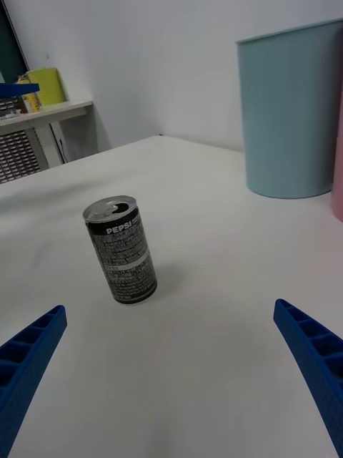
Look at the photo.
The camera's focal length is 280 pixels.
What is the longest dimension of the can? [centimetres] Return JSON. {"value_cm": 11.2}
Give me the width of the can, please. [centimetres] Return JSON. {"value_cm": 5.0}
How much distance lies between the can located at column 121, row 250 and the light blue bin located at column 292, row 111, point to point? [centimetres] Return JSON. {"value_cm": 29.8}
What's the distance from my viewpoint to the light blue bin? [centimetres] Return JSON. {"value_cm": 37.4}
